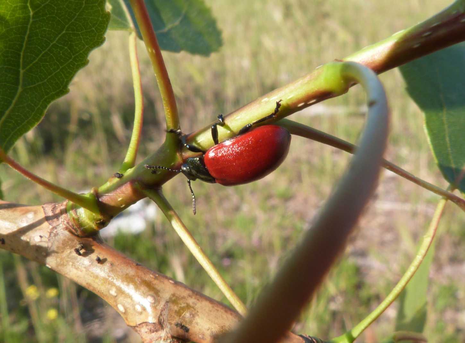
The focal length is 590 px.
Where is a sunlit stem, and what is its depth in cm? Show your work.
Position in the image: (137, 107)
Opposite edges: (131, 167), (134, 32)
Size in the image = √((134 - 131)² + (167 - 32)²) = 135 px
Physical size ≈ 1.3 cm
Depth = focal length · physical size / size in the image = 590 · 1.3 / 135 = 5.7 cm
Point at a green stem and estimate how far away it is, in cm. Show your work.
Position in the image: (401, 282)
Opposite edges: (351, 342), (446, 200)
Size in the image = √((446 - 351)² + (342 - 200)²) = 171 px
Physical size ≈ 1.5 cm
Depth = focal length · physical size / size in the image = 590 · 1.5 / 171 = 5.2 cm
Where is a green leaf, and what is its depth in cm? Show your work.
Position in the image: (415, 298)
Opposite edges: (402, 341), (433, 242)
Size in the image = √((433 - 402)² + (341 - 242)²) = 104 px
Physical size ≈ 1.3 cm
Depth = focal length · physical size / size in the image = 590 · 1.3 / 104 = 7.4 cm
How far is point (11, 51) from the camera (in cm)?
5.2
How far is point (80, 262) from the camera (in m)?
0.05
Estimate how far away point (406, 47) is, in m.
0.05
